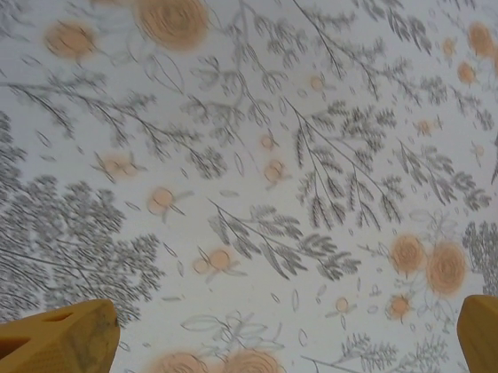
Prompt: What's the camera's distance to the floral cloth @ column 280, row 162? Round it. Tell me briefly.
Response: Looks like 22 cm.

